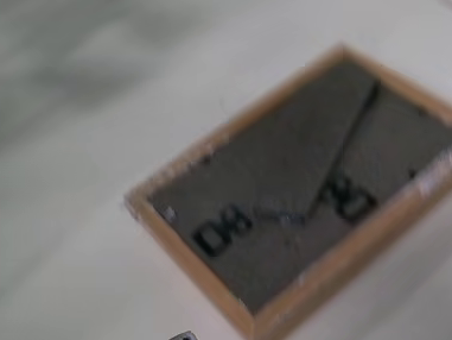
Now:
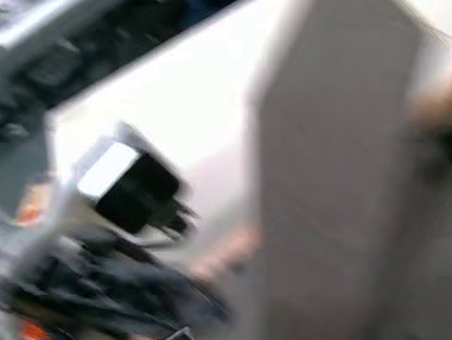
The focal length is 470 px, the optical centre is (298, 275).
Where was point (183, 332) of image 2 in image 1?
on the gripper
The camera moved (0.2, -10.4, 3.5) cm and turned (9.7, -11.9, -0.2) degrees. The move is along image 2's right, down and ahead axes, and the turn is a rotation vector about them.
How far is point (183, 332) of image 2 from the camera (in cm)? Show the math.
Match in image 1: it moves with the camera, so can't triangulate
Estimated depth: about 10.5 cm
